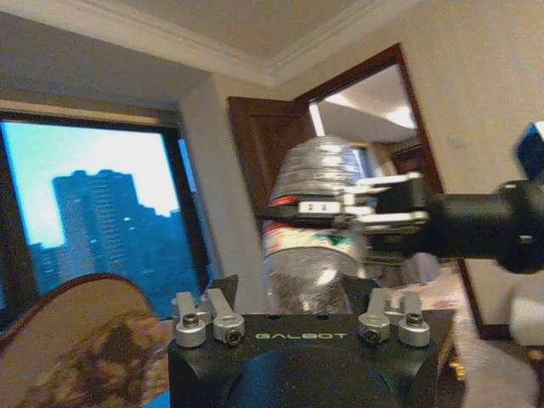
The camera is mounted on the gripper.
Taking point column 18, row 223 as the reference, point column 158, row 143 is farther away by 0.80 metres.
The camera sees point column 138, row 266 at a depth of 2.29 metres.
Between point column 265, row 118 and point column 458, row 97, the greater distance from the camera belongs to point column 265, row 118.
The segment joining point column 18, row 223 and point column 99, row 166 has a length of 0.60 metres.
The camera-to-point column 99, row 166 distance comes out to 2.26 metres.
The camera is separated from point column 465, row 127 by 1.97 metres.
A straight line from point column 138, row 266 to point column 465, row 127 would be 2.26 metres long.
